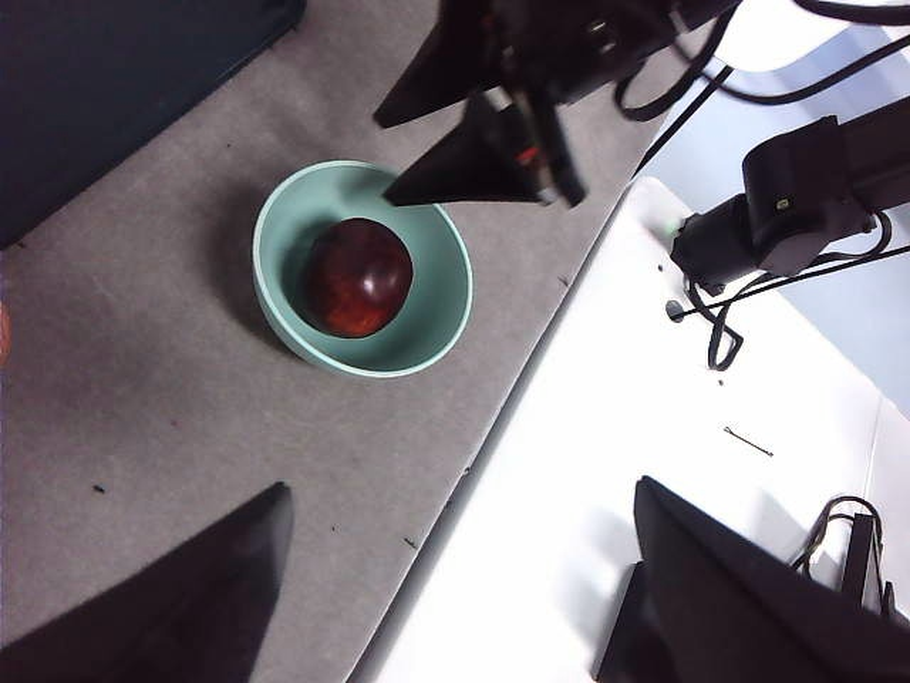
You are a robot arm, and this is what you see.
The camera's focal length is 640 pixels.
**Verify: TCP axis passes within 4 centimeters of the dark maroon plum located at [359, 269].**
No.

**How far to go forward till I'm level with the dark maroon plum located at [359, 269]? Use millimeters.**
221 millimeters.

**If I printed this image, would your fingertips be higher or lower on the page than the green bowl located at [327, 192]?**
Lower.

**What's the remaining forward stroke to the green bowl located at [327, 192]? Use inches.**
10.4 inches.

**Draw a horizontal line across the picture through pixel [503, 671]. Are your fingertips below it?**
No.

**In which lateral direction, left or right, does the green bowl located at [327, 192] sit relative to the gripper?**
Left.

